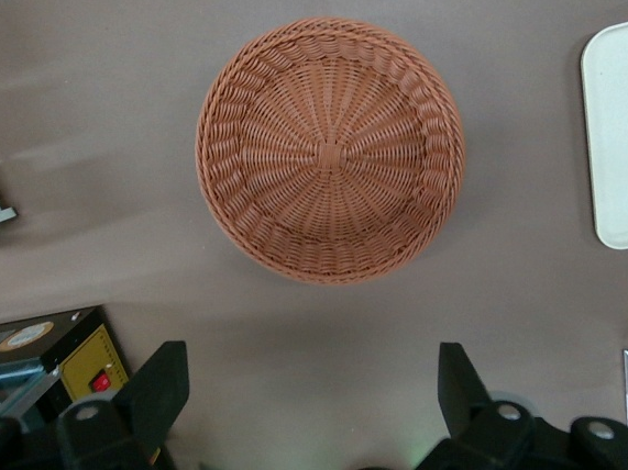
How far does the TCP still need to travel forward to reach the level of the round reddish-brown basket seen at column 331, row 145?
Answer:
About 13.7 in
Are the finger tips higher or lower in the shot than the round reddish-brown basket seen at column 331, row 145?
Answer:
Lower
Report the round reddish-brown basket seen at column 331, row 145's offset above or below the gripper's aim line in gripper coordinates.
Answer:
Up 2.9 in
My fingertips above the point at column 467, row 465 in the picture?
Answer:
Yes
